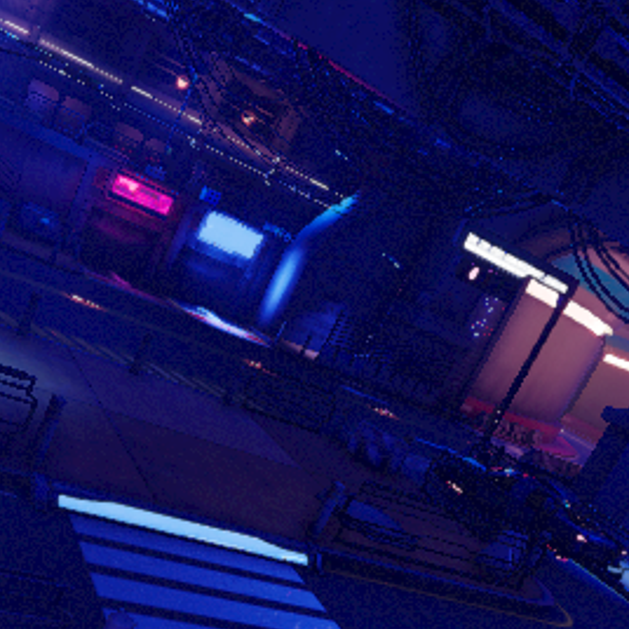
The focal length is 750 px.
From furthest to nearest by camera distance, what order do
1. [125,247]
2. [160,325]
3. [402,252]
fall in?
[402,252]
[125,247]
[160,325]

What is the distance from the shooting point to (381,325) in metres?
40.7

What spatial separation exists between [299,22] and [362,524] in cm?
1068

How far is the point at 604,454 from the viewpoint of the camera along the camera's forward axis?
95.8 feet

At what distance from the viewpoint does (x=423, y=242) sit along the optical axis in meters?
42.6

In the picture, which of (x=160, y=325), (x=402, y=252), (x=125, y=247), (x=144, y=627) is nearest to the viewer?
(x=144, y=627)

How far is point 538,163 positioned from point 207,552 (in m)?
14.7

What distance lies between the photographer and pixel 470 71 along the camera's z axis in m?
18.4

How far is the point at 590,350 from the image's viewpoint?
52590 mm

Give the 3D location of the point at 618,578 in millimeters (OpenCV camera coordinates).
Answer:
(7911, 7206, 20987)

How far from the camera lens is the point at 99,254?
122 feet

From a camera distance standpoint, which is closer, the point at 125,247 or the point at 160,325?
the point at 160,325

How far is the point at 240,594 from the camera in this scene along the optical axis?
972cm

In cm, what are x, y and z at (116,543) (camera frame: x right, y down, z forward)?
(-265, 306, 938)

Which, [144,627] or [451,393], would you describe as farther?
[451,393]

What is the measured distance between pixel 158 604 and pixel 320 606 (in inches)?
119

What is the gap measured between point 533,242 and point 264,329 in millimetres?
14342

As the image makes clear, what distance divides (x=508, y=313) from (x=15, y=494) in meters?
36.3

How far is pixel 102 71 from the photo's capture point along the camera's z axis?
39.1 meters

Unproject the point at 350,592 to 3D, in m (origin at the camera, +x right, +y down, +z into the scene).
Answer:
(0.52, 4.44, 11.68)

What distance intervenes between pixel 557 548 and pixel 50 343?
511 inches

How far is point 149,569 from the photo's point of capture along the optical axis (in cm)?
915

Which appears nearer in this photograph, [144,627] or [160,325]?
[144,627]
